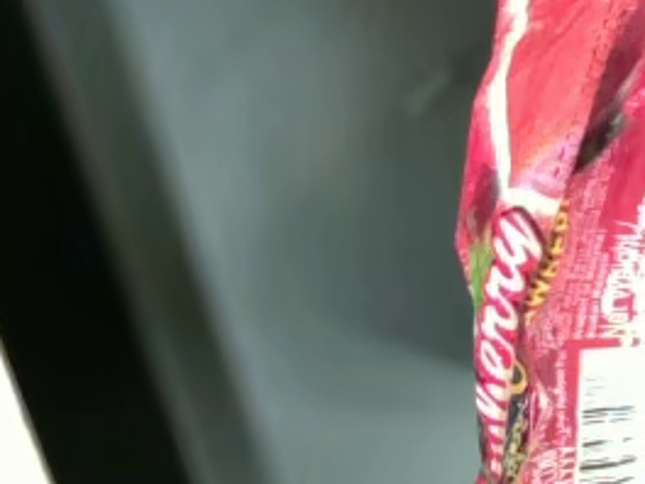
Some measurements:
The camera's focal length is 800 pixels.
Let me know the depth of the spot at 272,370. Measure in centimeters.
20.2 centimetres.
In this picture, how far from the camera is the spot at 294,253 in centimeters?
19.7 centimetres or so.
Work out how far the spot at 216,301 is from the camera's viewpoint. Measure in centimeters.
The camera is 20.2 centimetres from the spot at 216,301.
